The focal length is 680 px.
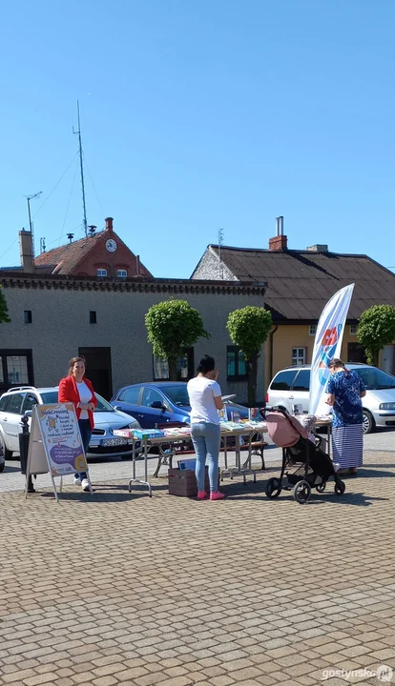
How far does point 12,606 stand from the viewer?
498 centimetres

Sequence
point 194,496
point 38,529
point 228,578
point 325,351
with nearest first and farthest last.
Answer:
point 228,578 < point 38,529 < point 194,496 < point 325,351

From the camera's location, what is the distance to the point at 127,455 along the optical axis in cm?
1354

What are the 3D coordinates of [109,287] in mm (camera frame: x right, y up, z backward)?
(-3411, 2157, -26266)

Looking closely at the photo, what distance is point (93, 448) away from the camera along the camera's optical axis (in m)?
12.6

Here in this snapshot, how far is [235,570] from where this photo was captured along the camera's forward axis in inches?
224

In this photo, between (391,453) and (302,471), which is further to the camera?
(391,453)

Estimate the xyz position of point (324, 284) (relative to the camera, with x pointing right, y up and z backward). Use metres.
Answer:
(6.43, 2.96, -34.28)

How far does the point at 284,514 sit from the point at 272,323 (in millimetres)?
20106

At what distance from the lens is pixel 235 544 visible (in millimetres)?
6473

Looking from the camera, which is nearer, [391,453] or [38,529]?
[38,529]

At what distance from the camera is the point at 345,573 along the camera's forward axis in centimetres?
553

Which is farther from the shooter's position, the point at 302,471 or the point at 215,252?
the point at 215,252

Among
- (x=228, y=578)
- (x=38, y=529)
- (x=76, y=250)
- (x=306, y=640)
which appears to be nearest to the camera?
(x=306, y=640)

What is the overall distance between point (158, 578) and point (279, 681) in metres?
2.01

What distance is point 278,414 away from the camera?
27.7 ft

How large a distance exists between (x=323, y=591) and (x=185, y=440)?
4871 mm

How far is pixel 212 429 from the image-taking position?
27.7 feet

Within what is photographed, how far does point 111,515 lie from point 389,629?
168 inches

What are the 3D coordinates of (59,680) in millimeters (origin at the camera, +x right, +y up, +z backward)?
(-760, -1866, -3748)

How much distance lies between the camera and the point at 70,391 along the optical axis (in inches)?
378

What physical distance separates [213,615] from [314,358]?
686 cm

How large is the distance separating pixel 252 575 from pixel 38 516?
3.39 meters
